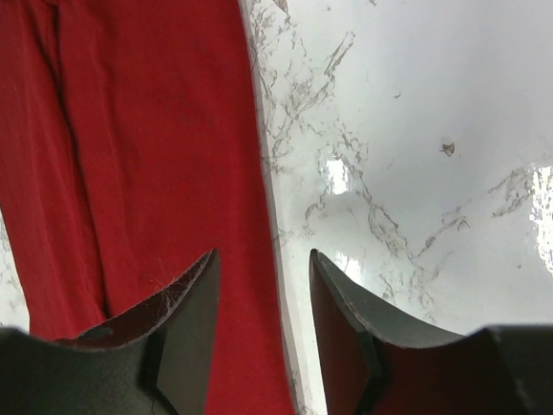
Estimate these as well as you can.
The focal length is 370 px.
(1) Say which is more distant from the camera: the spot at pixel (304,351) or the spot at pixel (457,67).
Solution: The spot at pixel (304,351).
(2) I want to know how far the spot at pixel (22,214) is from the camera. I need it in centimeters.
Solution: About 29 cm.
(3) If you stretched a string from the spot at pixel (171,10) straight to the spot at pixel (163,370), how long would it be (centimeters)?
Solution: About 17 cm.
(4) Which is the closer of the two, the spot at pixel (171,10) or the spot at pixel (163,370)?
Solution: The spot at pixel (163,370).
(5) Work out whether the spot at pixel (386,412) or the spot at pixel (244,392) is the more distant one.
Solution: The spot at pixel (244,392).
(6) Say how far the spot at pixel (457,67) is from the spot at pixel (304,351). I need it in centimeters.
Solution: About 15 cm.
